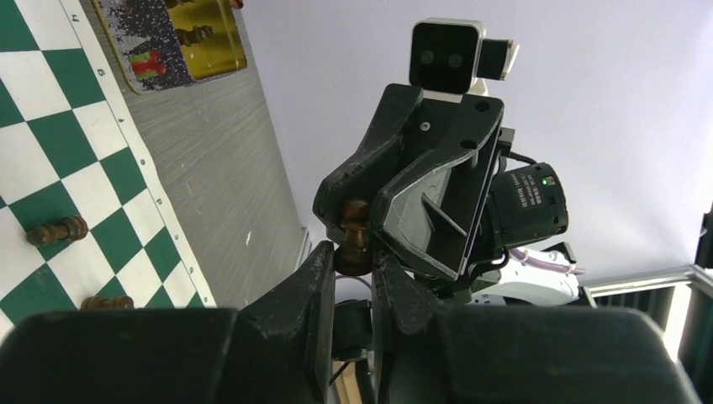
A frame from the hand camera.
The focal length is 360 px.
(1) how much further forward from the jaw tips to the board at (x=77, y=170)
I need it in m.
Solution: I'd say 0.088 m.
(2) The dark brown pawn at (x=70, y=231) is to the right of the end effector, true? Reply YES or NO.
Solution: NO.
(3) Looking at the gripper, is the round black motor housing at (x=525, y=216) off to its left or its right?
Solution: It's right for the round black motor housing at (x=525, y=216).
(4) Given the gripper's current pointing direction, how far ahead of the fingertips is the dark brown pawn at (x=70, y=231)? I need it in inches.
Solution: The dark brown pawn at (x=70, y=231) is 1.7 in ahead.
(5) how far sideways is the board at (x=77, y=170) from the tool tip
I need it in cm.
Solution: Roughly 18.3 cm left.
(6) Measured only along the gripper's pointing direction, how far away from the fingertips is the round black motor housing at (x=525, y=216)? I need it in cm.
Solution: 7.8 cm ahead.
